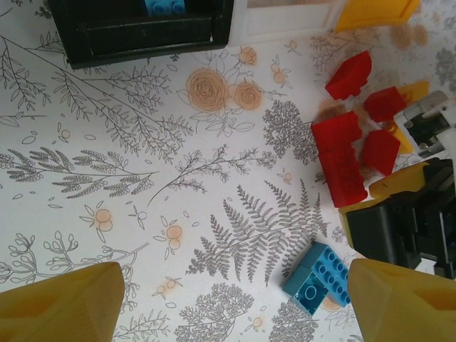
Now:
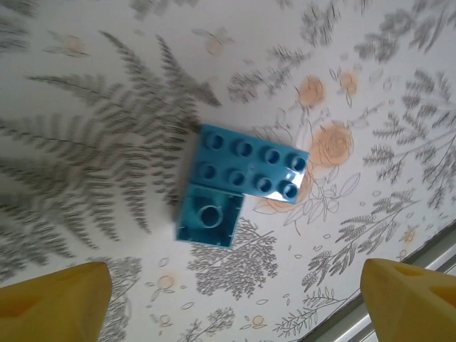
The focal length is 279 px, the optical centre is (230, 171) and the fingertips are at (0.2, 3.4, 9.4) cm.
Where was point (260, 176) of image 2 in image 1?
[338, 283]
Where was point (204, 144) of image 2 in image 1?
[325, 254]
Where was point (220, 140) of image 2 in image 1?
[332, 256]
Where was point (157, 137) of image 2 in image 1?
[296, 237]
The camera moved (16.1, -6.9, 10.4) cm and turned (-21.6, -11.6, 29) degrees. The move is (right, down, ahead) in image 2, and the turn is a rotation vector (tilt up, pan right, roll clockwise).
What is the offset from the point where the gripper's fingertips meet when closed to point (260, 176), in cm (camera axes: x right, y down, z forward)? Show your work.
Same point in image 1: (338, 283)
Lens distortion: small
With the camera's turn undone = (338, 283) rotated by (21.6, 11.6, -29) degrees = (421, 98)
Disparity in x = 421 − 260 = 161 px
Pixels from centre = 421 − 230 = 191 px
Depth = (focal length × move right − pixels from centre × move ahead) / disparity = (279 × 16.1 − 191 × 10.4) / 161 = (4491.9 − 1986.4) / 161 = 2505.5 / 161 = 15.6 cm
Right of the camera = (x − centre x) × depth / focal length = (260 − 230) × 15.6 / 279 = 1.7 cm
Down from the camera = (y − centre y) × depth / focal length = (176 − 171) × 15.6 / 279 = 0.3 cm
From the fingertips = (right, down, depth) − fingertips = (1.7, 0.3, 15.6) − (0.2, 3.4, 9.4) = (1.5, -3.1, 6.2) cm
If I closed now, would that point be between the fingertips? no
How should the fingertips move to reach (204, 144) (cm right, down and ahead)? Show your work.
Same point in image 1: (325, 254)
Lens distortion: small
With the camera's turn undone = (325, 254) rotated by (21.6, 11.6, -29) degrees = (396, 77)
Disparity in x = 396 − 204 = 192 px
Pixels from centre = 396 − 230 = 166 px
Depth = (focal length × move right − pixels from centre × move ahead) / disparity = (279 × 16.1 − 166 × 10.4) / 192 = (4491.9 − 1726.4) / 192 = 2765.5 / 192 = 14.4 cm
Right of the camera = (x − centre x) × depth / focal length = (204 − 230) × 14.4 / 279 = -1.3 cm
Down from the camera = (y − centre y) × depth / focal length = (144 − 171) × 14.4 / 279 = -1.4 cm
From the fingertips = (right, down, depth) − fingertips = (-1.3, -1.4, 14.4) − (0.2, 3.4, 9.4) = (-1.5, -4.8, 5.0) cm
If I closed now, would that point be between the fingertips? no
